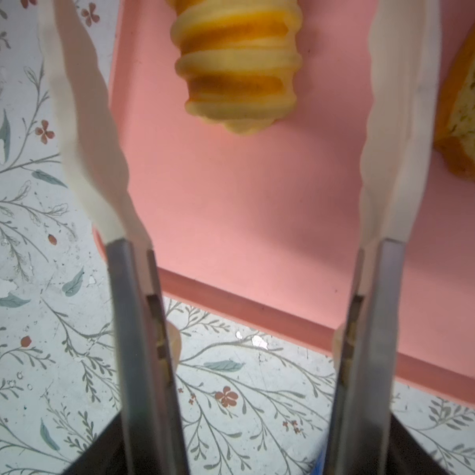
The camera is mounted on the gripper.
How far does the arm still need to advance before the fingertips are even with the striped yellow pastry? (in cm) 6.4
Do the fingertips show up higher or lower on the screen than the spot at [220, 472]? higher
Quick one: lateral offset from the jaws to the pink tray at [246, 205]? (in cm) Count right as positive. -0.4
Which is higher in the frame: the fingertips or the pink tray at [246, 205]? the pink tray at [246, 205]
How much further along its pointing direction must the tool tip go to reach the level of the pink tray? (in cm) 8.6
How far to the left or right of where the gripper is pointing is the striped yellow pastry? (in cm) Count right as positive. -0.5
